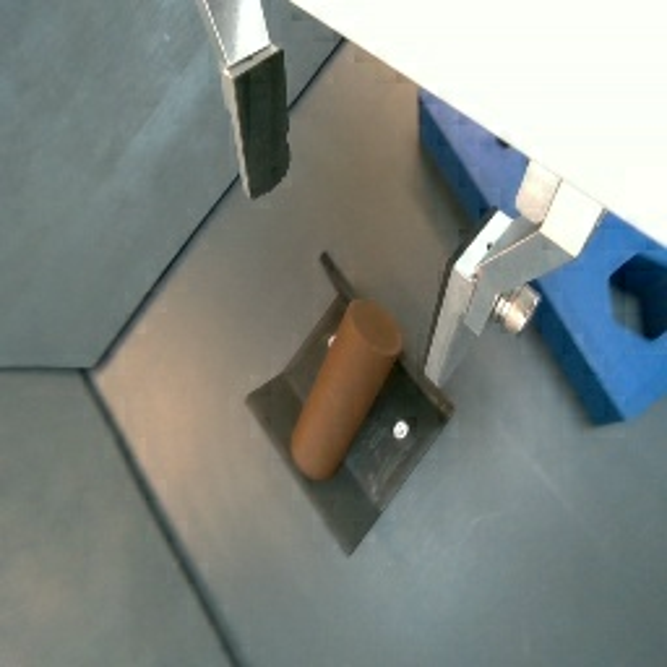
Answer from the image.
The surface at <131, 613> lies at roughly 0.313 meters from the camera.
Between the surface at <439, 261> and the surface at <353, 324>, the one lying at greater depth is the surface at <439, 261>.
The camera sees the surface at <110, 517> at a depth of 0.344 meters.
